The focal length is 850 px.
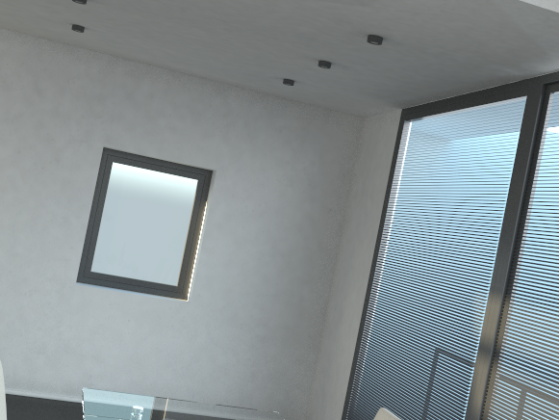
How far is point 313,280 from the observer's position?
23.7ft

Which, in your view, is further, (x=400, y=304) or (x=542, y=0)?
(x=400, y=304)

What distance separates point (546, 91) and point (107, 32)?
2992 millimetres

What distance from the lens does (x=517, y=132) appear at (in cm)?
463

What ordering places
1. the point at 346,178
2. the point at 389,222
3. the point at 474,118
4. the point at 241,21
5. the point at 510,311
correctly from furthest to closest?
the point at 346,178 > the point at 389,222 > the point at 474,118 > the point at 241,21 > the point at 510,311

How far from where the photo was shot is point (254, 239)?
23.3ft

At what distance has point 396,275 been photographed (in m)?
5.91

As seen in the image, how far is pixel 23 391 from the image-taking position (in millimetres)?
6704

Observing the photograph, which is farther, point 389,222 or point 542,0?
point 389,222

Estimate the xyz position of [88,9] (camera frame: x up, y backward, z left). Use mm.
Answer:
(1203, -5269, 1137)

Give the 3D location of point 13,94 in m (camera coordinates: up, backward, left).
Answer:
(0.86, -6.65, 1.99)

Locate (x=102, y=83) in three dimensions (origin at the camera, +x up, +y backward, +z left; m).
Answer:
(0.98, -6.80, 1.37)

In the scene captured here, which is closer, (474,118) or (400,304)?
(474,118)

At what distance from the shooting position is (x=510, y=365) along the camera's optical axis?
424 cm

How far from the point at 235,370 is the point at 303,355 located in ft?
1.94

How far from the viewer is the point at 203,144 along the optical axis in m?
6.99

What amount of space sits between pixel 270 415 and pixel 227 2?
2.07m

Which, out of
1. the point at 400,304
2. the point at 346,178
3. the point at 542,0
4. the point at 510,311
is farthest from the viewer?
the point at 346,178

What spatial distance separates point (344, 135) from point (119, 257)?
2.13 meters

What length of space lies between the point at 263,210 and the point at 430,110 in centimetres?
185

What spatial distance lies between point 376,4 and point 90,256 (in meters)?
3.94

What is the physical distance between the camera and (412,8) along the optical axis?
12.4ft

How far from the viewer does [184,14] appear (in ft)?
16.0
